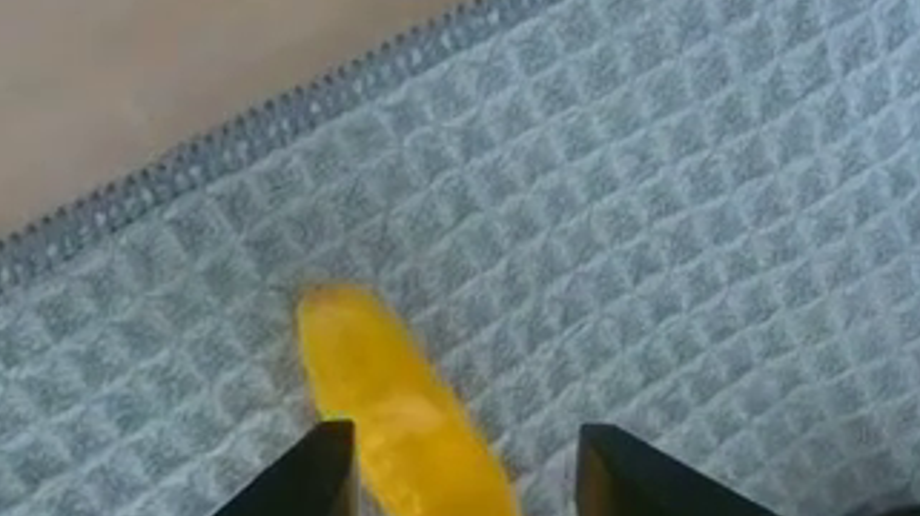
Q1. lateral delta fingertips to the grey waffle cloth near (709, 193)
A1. 3.4 cm to the right

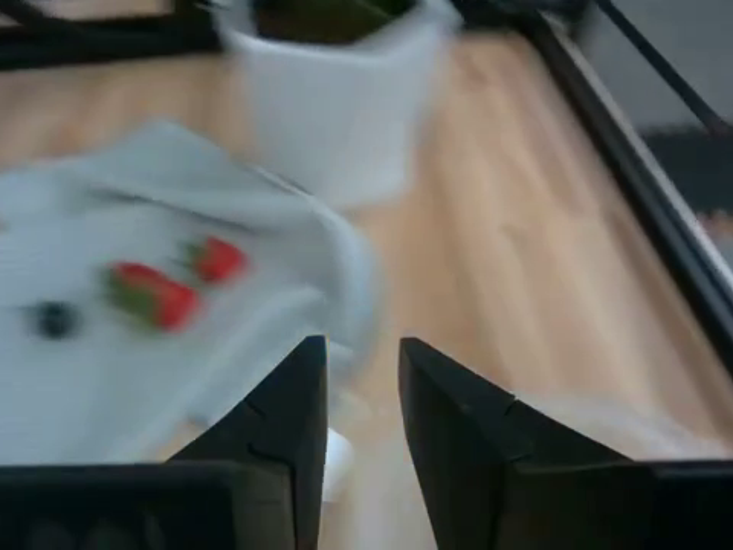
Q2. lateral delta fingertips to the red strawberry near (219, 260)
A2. 8.3 cm to the left

